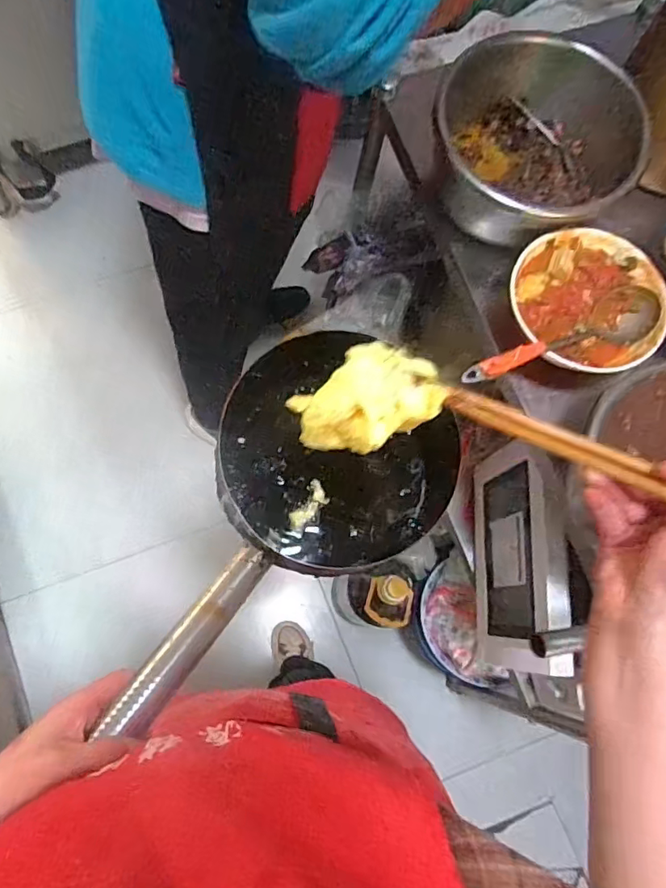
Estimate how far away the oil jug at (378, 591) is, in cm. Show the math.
Edges: (331, 595), (415, 595)
Real span ≈ 19.3 cm
Span in the image = 415 - 331 = 84 px
Focal length ≈ 530 px
Distance = focal length × real span / span in the image = 530 × 19.3 / 84 = 121.8 cm
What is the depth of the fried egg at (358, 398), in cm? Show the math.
Edges: (299, 440), (434, 365)
Real span ≈ 10.5 cm
Span in the image = √((434 - 299)² + (440 - 365)²) = 154 px
Distance = focal length × real span / span in the image = 530 × 10.5 / 154 = 36.1 cm
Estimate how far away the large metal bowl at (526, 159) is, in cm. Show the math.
Edges: (433, 134), (650, 134)
Real span ≈ 27.6 cm
Span in the image = 650 - 433 = 217 px
Distance = focal length × real span / span in the image = 530 × 27.6 / 217 = 67.4 cm
